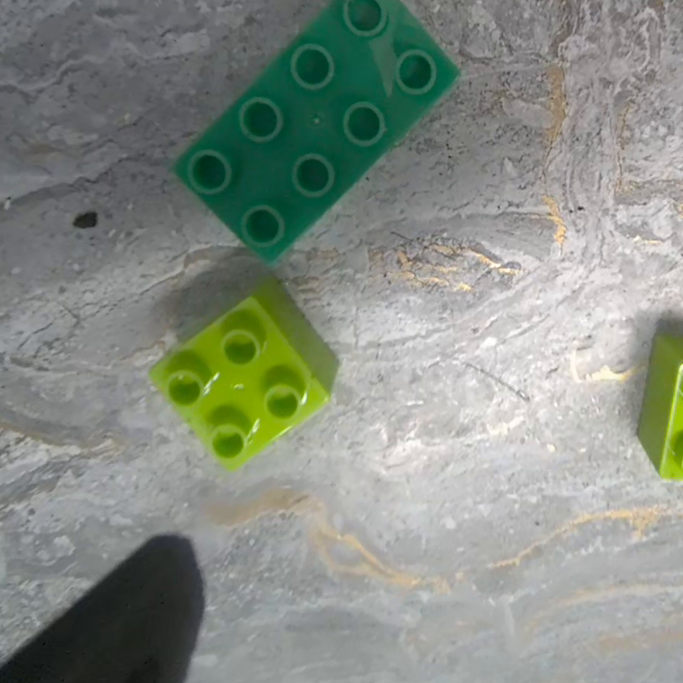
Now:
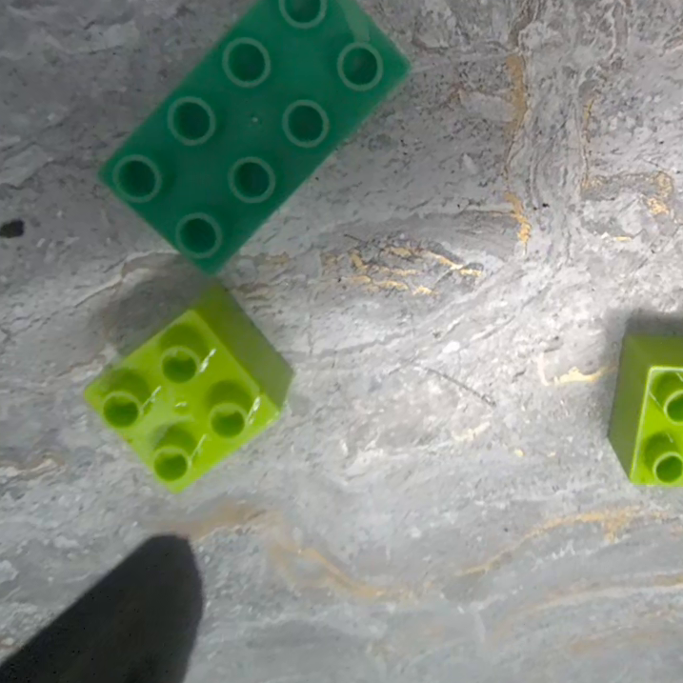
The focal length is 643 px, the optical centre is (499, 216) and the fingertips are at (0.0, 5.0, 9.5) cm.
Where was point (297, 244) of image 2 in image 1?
[347, 240]
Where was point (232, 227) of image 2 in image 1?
[293, 219]
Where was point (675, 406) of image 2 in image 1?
out of view
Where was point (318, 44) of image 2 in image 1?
[378, 50]
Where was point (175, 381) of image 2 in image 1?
[235, 362]
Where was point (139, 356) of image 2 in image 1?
[199, 341]
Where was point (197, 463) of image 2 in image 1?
[251, 444]
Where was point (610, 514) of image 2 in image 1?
[638, 512]
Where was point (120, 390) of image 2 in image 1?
[184, 370]
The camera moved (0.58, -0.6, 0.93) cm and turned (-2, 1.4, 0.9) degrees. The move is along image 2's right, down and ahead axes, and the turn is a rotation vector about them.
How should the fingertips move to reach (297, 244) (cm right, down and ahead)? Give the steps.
Same point in image 1: (347, 240)
Lens distortion: small
Without the rotation = (347, 240) rotated by (2, -1.4, -0.9) degrees = (331, 220)
Parallax in x = 331 - 297 = 34 px
Pixels from centre = 331 - 499 = -168 px
Depth = (focal length * move right - pixels from centre * move ahead) / parallax = (643 * 0.58 - (-168) * 0.93) / 34 = (372.94 - (-156.24)) / 34 = 529.18 / 34 = 15.6 cm
Right of the camera = (x - centre x) * depth / focal length = (297 - 499) * 15.6 / 643 = -4.9 cm
Down from the camera = (y - centre y) * depth / focal length = (244 - 216) * 15.6 / 643 = 0.7 cm
From the fingertips = (right, down, depth) - fingertips = (-4.9, 0.7, 15.6) - (0.0, 5.0, 9.5) = (-4.9, -4.3, 6.1) cm
Between the fingers? no
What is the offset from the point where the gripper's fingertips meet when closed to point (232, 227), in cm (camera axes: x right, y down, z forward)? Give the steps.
Same point in image 1: (293, 219)
Lens distortion: small
Without the rotation = (293, 219) rotated by (2, -1.4, -0.9) degrees = (275, 200)
Parallax in x = 275 - 232 = 43 px
Pixels from centre = 275 - 499 = -224 px
Depth = (focal length * move right - pixels from centre * move ahead) / parallax = (643 * 0.58 - (-224) * 0.93) / 43 = (372.94 - (-208.32)) / 43 = 581.26 / 43 = 13.5 cm
Right of the camera = (x - centre x) * depth / focal length = (232 - 499) * 13.5 / 643 = -5.6 cm
Down from the camera = (y - centre y) * depth / focal length = (227 - 216) * 13.5 / 643 = 0.2 cm
From the fingertips = (right, down, depth) - fingertips = (-5.6, 0.2, 13.5) - (0.0, 5.0, 9.5) = (-5.6, -4.8, 4.0) cm
Between the fingers? no
